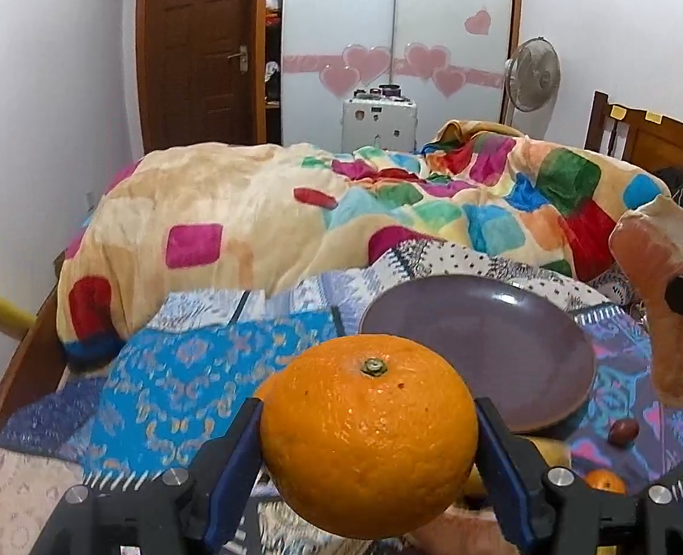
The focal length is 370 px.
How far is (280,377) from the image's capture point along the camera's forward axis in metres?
0.103

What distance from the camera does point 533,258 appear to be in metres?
0.567

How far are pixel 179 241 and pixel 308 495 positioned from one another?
52.7cm

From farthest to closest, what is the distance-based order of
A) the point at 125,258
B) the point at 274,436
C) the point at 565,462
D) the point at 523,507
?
the point at 125,258 → the point at 565,462 → the point at 274,436 → the point at 523,507

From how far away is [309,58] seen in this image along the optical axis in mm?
1762

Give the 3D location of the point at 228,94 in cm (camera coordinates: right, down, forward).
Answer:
(-80.9, -129.7, 226.0)

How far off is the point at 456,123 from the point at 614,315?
0.929 metres

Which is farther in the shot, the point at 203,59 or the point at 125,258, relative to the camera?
the point at 203,59

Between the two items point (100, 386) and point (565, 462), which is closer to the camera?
point (565, 462)

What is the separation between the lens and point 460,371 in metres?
0.262

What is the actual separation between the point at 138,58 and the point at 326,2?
1.396m

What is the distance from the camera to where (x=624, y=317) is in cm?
31.4

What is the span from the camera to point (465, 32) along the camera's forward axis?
5.735 feet

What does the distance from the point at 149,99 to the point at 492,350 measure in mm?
2771

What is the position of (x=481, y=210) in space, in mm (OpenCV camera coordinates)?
(266, -134, 660)

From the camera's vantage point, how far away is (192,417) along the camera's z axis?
0.766ft

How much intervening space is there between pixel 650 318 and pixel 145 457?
0.318 m

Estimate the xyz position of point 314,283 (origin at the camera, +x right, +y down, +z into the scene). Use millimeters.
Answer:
(-35, 8, 478)

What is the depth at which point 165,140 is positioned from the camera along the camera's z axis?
2.343 m

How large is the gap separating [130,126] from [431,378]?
288.1 centimetres

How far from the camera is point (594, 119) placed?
4.336 ft

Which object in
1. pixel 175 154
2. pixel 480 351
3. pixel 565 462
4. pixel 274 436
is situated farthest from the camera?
pixel 175 154

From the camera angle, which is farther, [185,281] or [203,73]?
[203,73]
